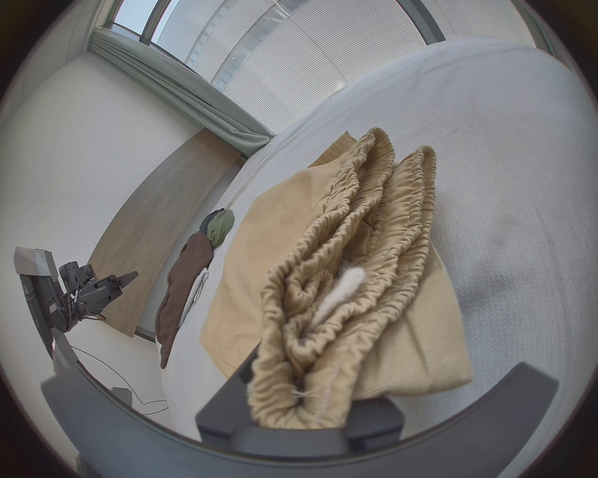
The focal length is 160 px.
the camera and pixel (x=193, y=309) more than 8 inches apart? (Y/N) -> Y
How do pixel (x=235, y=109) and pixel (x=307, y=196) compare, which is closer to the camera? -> pixel (x=307, y=196)
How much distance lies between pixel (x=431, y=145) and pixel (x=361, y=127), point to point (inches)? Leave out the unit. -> 5.9
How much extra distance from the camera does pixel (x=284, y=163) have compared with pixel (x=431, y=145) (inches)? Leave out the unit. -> 11.4
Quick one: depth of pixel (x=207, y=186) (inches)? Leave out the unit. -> 39.6
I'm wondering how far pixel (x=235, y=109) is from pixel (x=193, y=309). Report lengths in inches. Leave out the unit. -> 49.5
